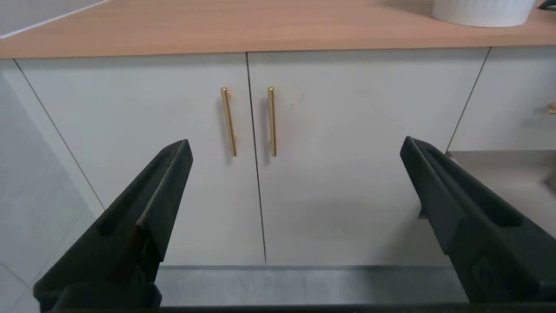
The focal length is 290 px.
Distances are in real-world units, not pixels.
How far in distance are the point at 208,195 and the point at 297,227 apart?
0.254m

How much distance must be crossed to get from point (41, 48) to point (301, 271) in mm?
881

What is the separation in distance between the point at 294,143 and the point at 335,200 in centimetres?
20.5

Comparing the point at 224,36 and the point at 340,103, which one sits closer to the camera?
the point at 224,36

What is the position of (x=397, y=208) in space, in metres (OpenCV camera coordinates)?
(0.304, 0.122, 0.717)

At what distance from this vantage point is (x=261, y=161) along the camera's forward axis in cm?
61.2

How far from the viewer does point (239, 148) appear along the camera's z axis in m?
0.590

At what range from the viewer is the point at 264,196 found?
684 mm

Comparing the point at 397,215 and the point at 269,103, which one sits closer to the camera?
the point at 269,103

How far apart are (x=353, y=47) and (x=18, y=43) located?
0.560m

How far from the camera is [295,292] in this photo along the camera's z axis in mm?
906

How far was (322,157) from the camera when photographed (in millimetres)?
609

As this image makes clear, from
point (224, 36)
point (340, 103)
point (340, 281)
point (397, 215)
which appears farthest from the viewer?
point (340, 281)

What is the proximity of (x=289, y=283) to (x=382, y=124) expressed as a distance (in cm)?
62.1

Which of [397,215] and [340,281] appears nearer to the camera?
[397,215]

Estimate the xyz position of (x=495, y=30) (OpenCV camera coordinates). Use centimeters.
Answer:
(35.8, -21.3, 45.9)

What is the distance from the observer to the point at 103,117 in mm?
540

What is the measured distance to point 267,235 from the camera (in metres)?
0.781

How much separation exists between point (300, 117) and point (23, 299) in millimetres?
644

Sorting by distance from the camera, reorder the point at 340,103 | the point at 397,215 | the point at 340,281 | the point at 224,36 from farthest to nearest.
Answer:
1. the point at 340,281
2. the point at 397,215
3. the point at 340,103
4. the point at 224,36

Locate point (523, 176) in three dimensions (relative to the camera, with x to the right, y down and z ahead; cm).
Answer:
(64.3, 4.1, 73.1)

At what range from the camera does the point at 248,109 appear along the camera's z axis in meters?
0.532

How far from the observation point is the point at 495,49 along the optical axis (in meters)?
0.464
